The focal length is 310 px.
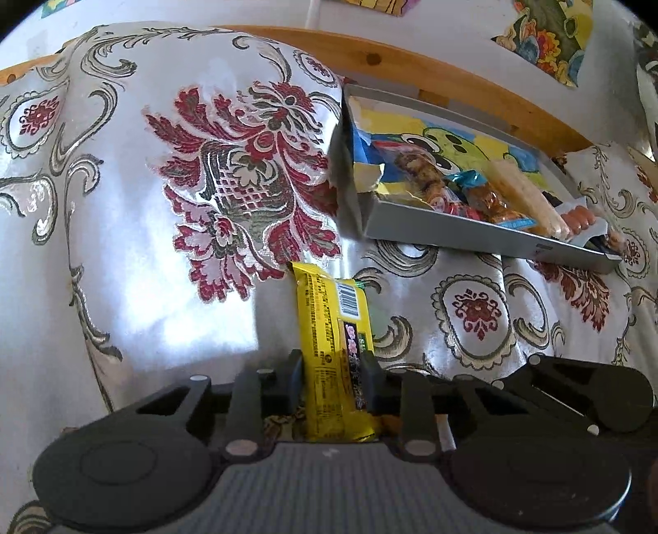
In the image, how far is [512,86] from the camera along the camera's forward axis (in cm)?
40.2

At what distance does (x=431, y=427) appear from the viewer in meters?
0.066

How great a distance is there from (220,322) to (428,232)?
157 millimetres

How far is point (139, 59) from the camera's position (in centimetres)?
15.0

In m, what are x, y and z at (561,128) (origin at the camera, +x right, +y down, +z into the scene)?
(0.426, -0.292, 0.389)

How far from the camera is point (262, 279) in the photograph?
0.537 ft

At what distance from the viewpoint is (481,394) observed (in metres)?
0.084

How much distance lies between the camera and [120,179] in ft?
0.380

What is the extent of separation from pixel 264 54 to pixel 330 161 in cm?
13.4

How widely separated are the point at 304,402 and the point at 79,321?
11.7cm

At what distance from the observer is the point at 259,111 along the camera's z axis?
7.96 inches

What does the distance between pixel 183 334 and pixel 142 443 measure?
0.060 m

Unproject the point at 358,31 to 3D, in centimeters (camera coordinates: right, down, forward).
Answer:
(4.1, -38.8, 34.5)

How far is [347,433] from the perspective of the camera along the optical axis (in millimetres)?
136

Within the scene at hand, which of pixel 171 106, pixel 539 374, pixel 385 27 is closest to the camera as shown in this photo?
pixel 539 374

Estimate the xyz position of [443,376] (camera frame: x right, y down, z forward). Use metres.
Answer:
(0.071, 0.058, 0.178)

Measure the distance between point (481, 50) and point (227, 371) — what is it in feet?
1.925

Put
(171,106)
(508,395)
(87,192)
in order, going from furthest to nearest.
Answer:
(171,106)
(87,192)
(508,395)

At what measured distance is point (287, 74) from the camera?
0.746 feet

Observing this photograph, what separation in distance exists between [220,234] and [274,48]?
21.6 cm

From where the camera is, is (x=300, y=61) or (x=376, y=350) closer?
(x=376, y=350)

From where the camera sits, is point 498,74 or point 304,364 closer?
point 304,364
